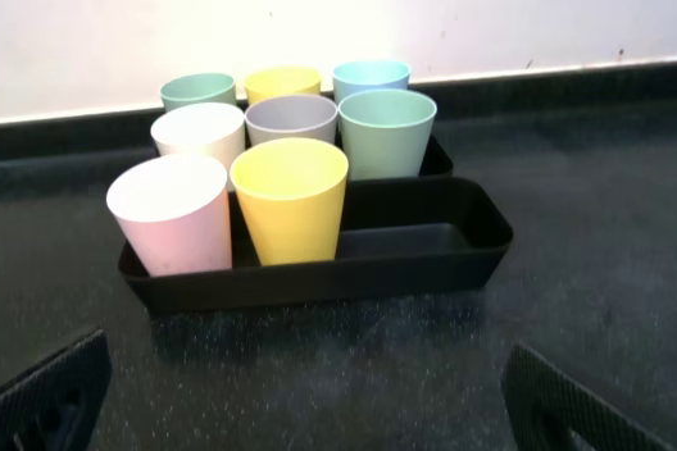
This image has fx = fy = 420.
breadth of the pink cup at pixel 167,199	6.4 cm
true width of the yellow cup at pixel 289,172	6.4 cm
distance the pink cup at pixel 167,199 to the yellow cup at pixel 289,172	8.6 cm
the tray at pixel 426,235 depth from viewpoint	32.8 cm
nearer the camera, the yellow cup at pixel 289,172 or the white cup at pixel 200,128	The yellow cup
